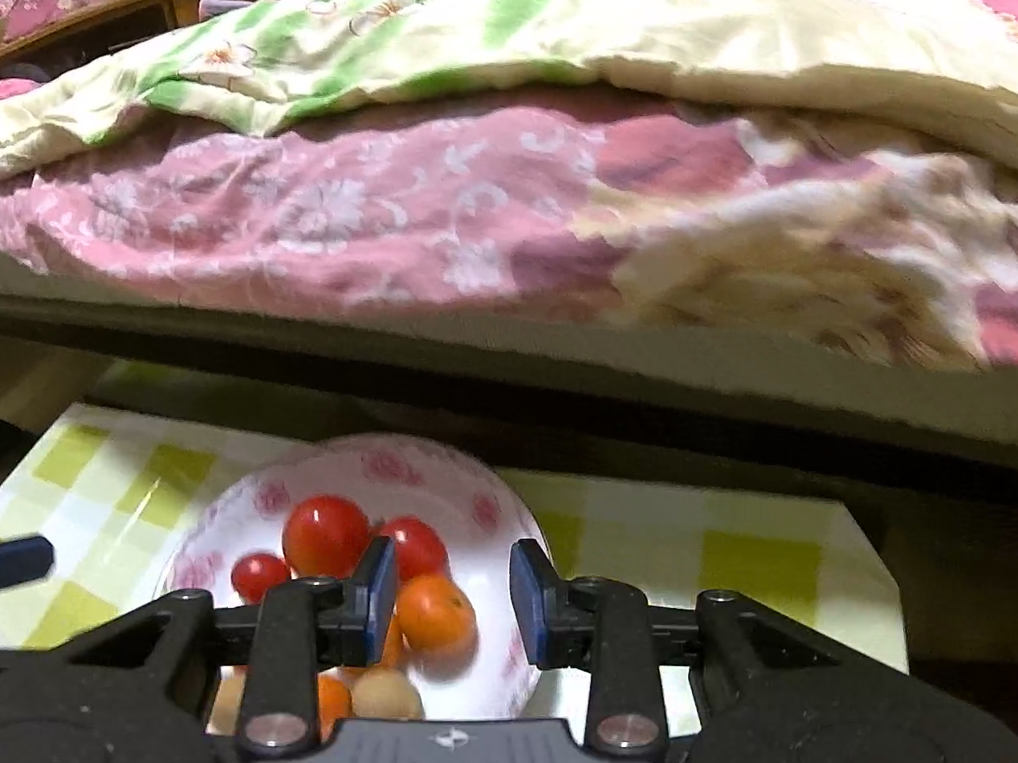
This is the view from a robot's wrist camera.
Input: Coming at the orange fruit at [435, 615] from the same side as the smaller round tomato at [256, 572]: is that the right or left in the camera image?
Output: left
Input: Were the orange fruit at [435, 615] and the smaller round tomato at [256, 572] swapped, would the camera then see the orange fruit at [435, 615] to the right or left of the smaller round tomato at [256, 572]?
Output: left
